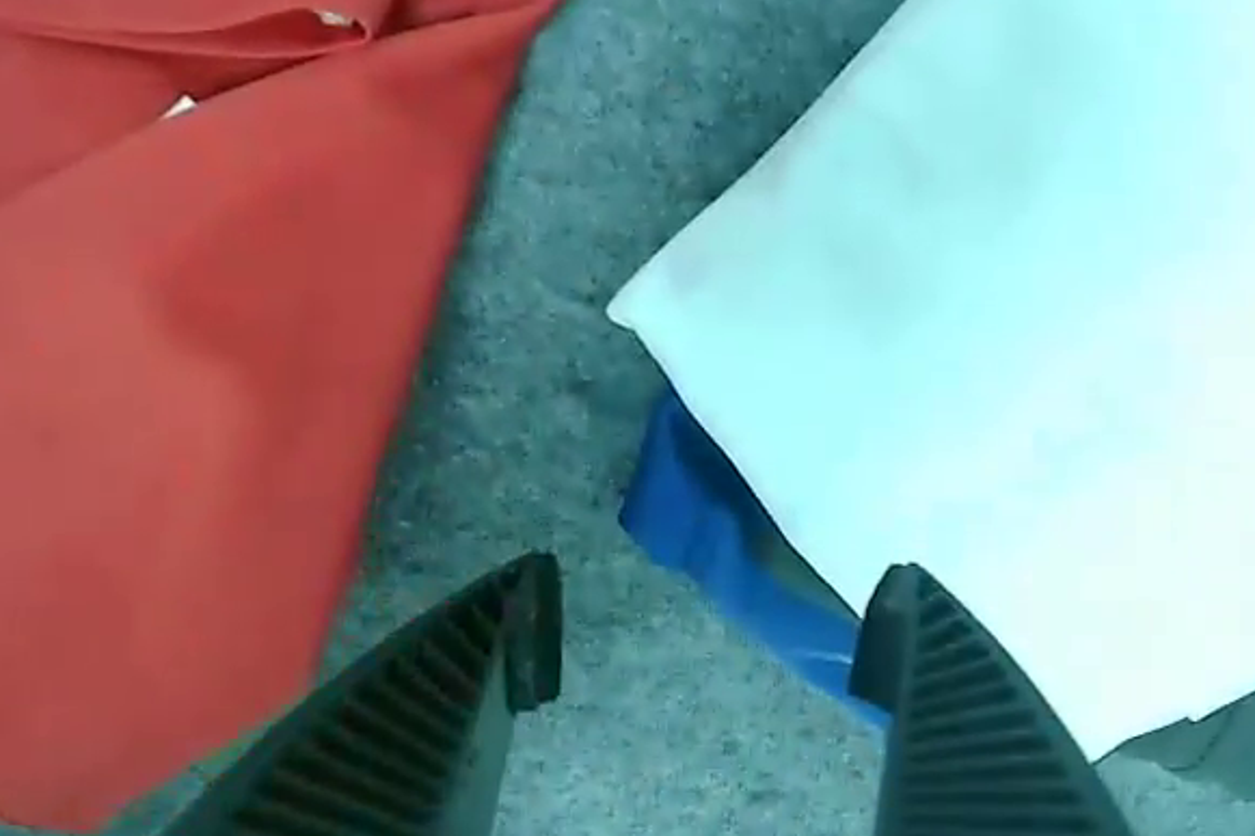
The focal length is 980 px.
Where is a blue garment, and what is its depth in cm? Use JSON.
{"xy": [692, 513], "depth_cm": 22.8}
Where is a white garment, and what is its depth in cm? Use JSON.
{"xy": [986, 329], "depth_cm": 18.6}
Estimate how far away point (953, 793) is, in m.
0.087
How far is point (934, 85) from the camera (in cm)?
17.7
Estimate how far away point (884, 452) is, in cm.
19.2
